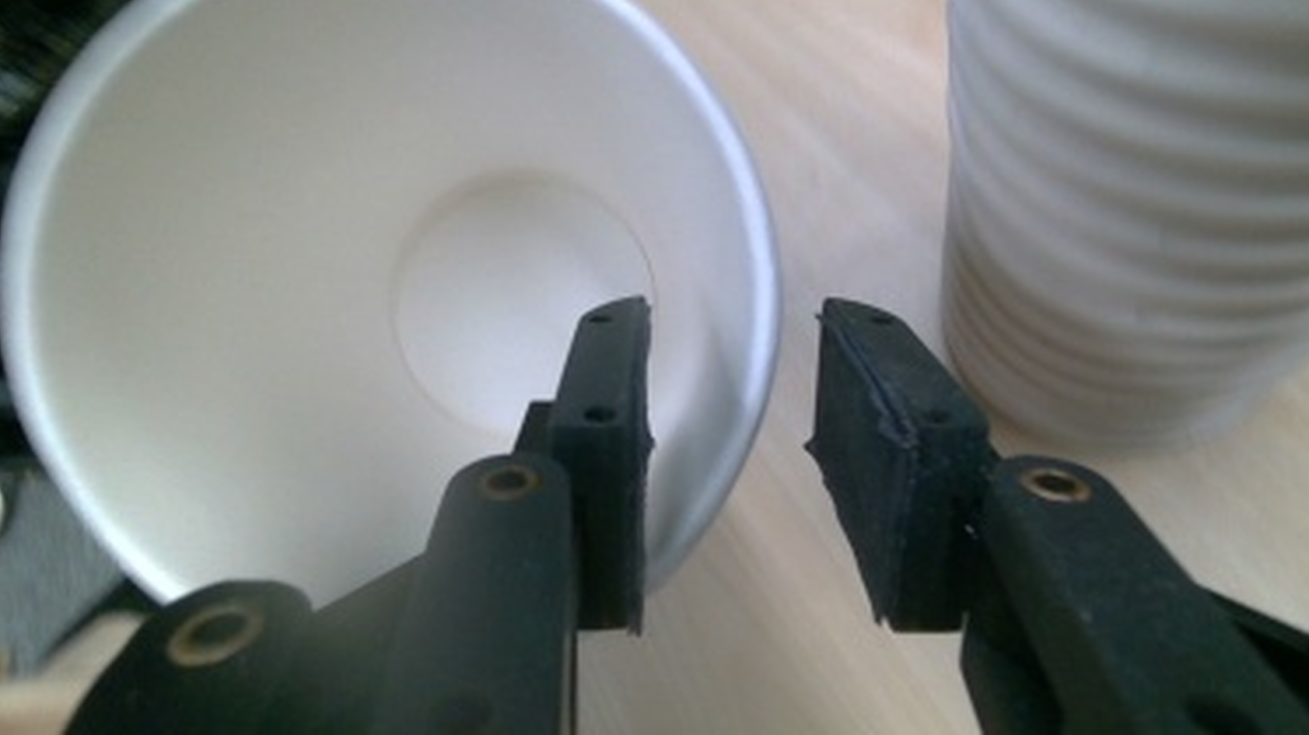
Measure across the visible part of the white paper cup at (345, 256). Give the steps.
True span ≈ 12.1 cm
Opposite edges: (2, 274), (771, 234)
Span in pixels = sqrt((771 - 2)^2 + (274 - 234)^2) = 770 px
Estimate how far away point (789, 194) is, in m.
0.26
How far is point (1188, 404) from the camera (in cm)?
16.9
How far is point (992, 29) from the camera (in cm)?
10.8
